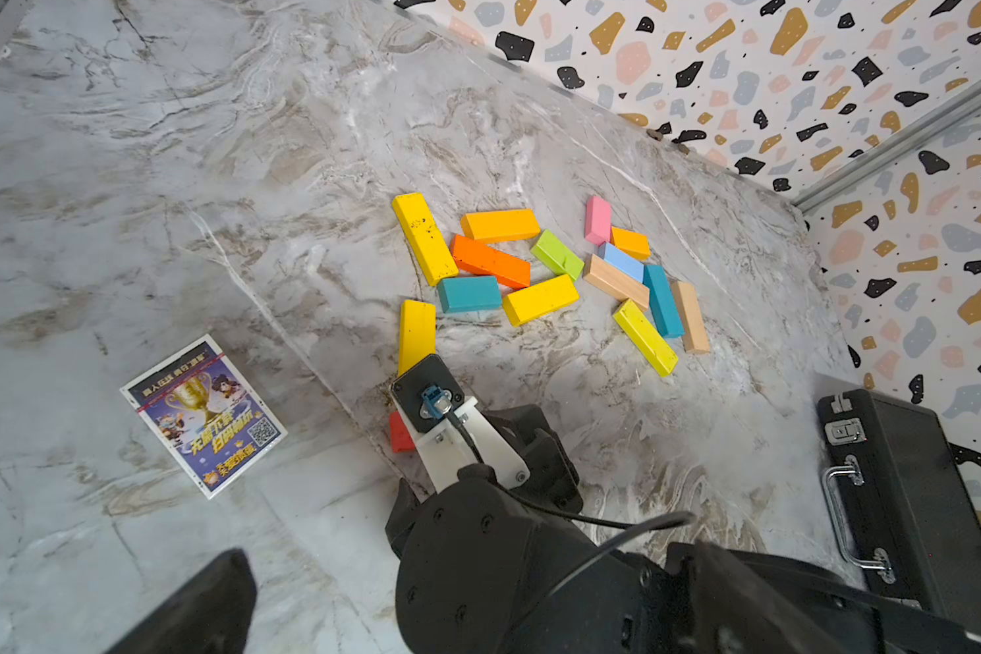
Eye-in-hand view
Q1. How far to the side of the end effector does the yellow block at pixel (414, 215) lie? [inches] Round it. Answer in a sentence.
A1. Relative to the jaws, the side-to-side position of the yellow block at pixel (414, 215) is 2 inches to the left.

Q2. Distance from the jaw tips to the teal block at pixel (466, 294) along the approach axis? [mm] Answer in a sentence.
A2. The along-axis distance from the fingertips to the teal block at pixel (466, 294) works out to 327 millimeters.

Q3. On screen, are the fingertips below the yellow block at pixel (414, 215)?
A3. Yes.

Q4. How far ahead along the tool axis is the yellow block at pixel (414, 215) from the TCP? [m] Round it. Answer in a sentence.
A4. To be level with the yellow block at pixel (414, 215), the gripper must still advance 0.37 meters.

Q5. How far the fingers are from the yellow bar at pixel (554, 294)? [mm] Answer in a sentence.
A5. From the fingertips, the distance to the yellow bar at pixel (554, 294) comes to 396 millimeters.

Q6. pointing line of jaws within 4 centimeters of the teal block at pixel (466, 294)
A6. No

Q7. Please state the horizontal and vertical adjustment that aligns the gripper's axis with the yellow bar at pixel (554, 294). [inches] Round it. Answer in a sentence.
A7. It's 4 inches to the right and 4 inches down in the gripper's frame.

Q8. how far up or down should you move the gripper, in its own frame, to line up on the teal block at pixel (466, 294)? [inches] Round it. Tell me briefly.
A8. Shift 3 inches down.

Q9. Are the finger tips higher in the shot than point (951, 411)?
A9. No.

